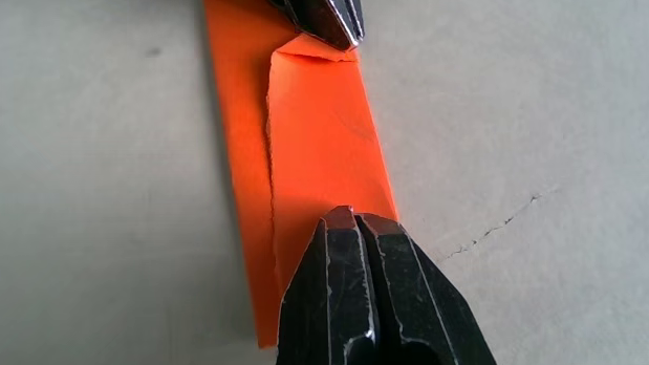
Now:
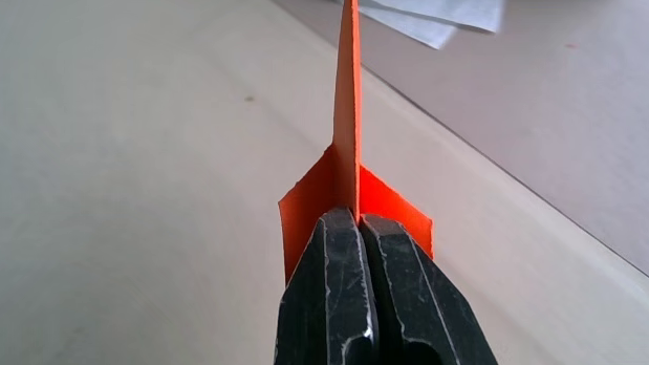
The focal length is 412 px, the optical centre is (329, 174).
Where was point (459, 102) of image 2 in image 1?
out of view
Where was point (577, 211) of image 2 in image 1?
out of view
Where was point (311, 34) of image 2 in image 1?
out of view
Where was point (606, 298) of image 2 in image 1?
out of view
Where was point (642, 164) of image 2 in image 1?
out of view
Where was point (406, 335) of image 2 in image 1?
on the gripper
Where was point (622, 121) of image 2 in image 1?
out of view
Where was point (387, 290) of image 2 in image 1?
on the gripper
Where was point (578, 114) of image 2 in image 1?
out of view
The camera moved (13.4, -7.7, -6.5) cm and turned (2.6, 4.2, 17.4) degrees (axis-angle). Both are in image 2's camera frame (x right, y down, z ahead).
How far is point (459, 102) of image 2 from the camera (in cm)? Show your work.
Same point in image 1: out of view, so can't triangulate
Estimated depth ≈ 23.7 cm
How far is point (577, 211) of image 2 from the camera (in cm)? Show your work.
Same point in image 1: out of view, so can't triangulate
Estimated depth ≈ 20.8 cm
